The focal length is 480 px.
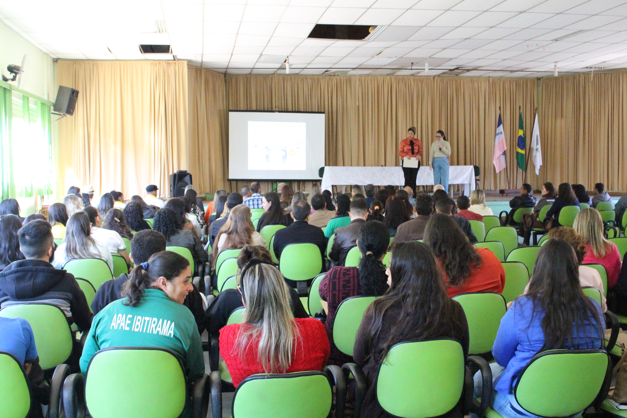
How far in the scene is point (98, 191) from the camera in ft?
34.1

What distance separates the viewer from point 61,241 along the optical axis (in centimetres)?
430

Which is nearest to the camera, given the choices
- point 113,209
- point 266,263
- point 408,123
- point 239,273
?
point 266,263

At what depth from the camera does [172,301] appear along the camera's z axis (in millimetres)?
2012

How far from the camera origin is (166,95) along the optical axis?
10.4m

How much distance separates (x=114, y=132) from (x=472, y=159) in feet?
31.6

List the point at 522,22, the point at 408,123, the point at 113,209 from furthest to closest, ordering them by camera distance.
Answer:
the point at 408,123 → the point at 522,22 → the point at 113,209

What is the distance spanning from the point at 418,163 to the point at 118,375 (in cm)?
1011

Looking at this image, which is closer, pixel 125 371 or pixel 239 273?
pixel 125 371

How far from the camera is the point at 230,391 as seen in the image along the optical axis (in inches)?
93.7

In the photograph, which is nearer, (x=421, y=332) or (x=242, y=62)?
(x=421, y=332)

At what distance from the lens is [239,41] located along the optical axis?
891cm

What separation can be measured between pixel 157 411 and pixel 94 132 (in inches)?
382

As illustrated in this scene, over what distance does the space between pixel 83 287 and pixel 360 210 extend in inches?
91.2

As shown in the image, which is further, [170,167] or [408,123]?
[408,123]

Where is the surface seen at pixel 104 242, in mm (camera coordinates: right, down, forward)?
(-1731, 274, 3977)

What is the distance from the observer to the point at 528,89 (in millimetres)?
13922

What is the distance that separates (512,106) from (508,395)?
13.4 metres

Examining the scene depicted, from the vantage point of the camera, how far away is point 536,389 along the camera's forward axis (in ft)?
6.31

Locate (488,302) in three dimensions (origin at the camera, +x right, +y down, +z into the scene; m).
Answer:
(0.92, 0.49, 2.51)

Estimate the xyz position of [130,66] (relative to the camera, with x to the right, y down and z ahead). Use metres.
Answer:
(-3.91, -3.06, 10.28)

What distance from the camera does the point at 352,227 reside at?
4109 millimetres

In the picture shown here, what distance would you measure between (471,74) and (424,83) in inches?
51.1
